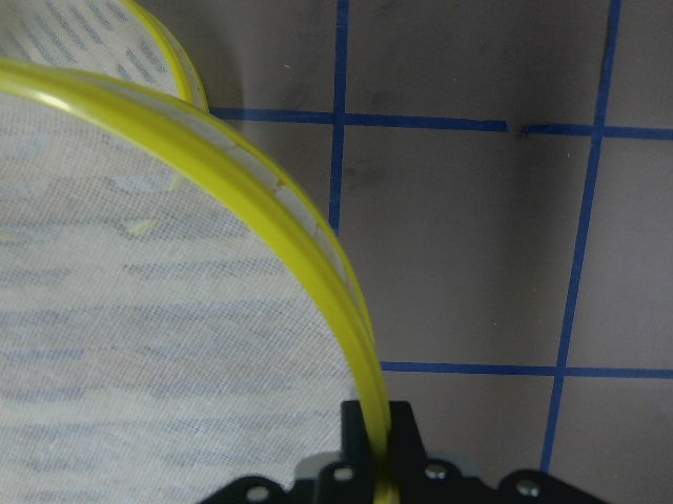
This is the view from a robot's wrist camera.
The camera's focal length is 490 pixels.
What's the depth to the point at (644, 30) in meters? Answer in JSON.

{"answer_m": 0.424}

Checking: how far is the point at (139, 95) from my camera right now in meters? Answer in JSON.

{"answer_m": 0.116}

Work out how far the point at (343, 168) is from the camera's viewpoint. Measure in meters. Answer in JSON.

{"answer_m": 0.445}

